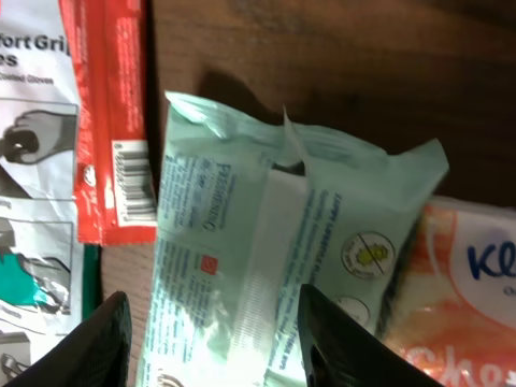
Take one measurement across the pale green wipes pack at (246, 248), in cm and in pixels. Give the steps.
True size ≈ 6.8 cm
Edge pixels: (157, 239), (395, 264)
Size in the image = sqrt((395 - 157)^2 + (264 - 239)^2) = 239 px
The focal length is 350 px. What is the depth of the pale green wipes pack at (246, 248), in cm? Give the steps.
Distance from the camera = focal length * true size / size in the image = 350 * 6.8 / 239 = 10.0 cm
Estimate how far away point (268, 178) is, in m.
0.097
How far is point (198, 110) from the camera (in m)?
0.110
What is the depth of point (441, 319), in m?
0.086
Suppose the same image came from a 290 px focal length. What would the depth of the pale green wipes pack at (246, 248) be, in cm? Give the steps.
Distance from the camera = focal length * true size / size in the image = 290 * 6.8 / 239 = 8.3 cm
